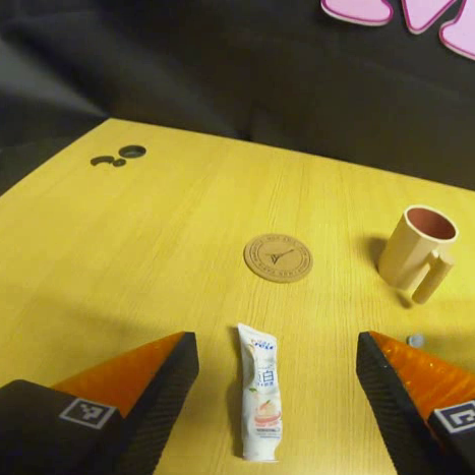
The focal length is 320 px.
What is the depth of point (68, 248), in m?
0.350
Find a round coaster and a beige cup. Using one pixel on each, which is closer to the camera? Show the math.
Round coaster: pixel (276, 254), depth ≈ 42.7 cm
Beige cup: pixel (416, 251), depth ≈ 37.8 cm
Comparison: 37.8 < 42.7
Closer to the camera: beige cup
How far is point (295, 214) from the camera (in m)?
0.513
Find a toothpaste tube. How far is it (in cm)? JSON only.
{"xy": [262, 402], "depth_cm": 22.3}
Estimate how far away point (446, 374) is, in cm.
10.0
